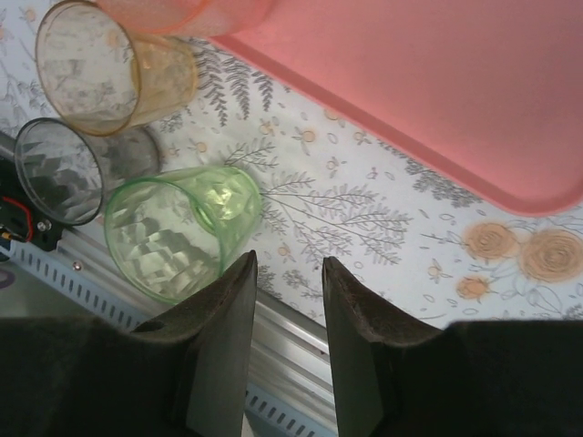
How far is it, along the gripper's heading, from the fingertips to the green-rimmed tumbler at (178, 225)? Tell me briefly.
About 91 millimetres.
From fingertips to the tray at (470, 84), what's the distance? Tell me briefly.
Around 164 millimetres to the tray.
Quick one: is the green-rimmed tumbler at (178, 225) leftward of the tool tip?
yes
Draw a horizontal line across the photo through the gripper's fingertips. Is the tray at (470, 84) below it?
No.
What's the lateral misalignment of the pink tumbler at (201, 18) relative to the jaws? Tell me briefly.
It's 40 millimetres to the left.
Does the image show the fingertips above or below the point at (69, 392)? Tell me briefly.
The fingertips appear above the point at (69, 392) in the image.
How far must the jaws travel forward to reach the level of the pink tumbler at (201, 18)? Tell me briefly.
Around 90 millimetres forward.
